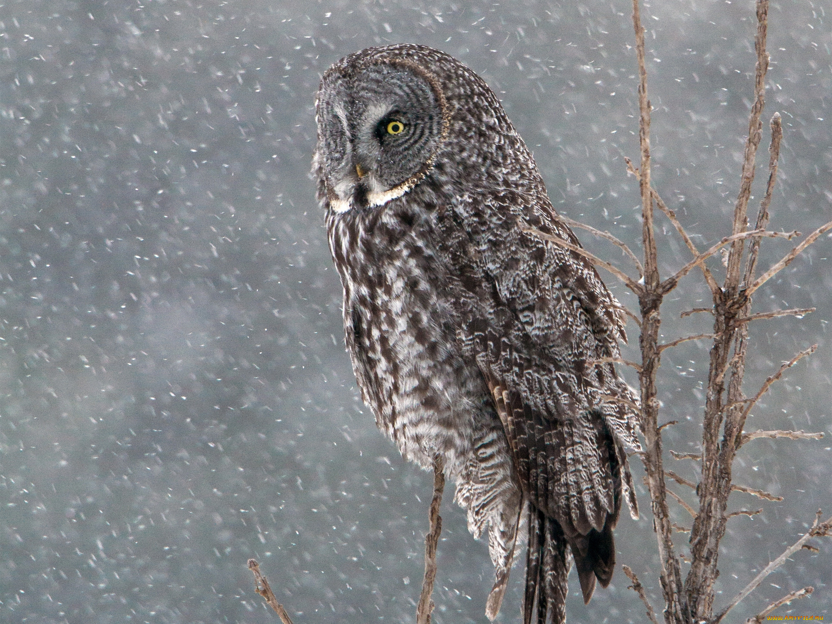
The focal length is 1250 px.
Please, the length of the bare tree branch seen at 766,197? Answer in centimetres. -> 16.0 cm
